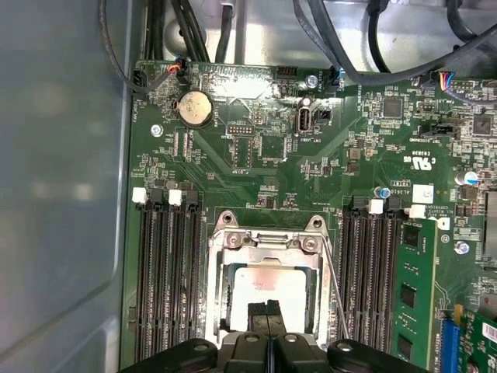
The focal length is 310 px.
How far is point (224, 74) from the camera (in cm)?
19.2
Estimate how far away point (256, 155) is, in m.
0.19
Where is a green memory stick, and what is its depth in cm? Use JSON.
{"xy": [411, 288], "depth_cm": 17.3}
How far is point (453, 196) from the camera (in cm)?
19.3
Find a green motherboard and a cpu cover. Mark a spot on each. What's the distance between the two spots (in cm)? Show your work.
Green motherboard: pixel (256, 163), depth ≈ 19.2 cm
Cpu cover: pixel (268, 243), depth ≈ 18.6 cm
Difference across the image ≈ 4.9 cm
Depth difference = 19.2 - 18.6 = 0.6 cm
Straight-line distance = sqrt(difference across the image^2 + depth difference^2) = sqrt(4.9^2 + 0.6^2) = 4.9 cm
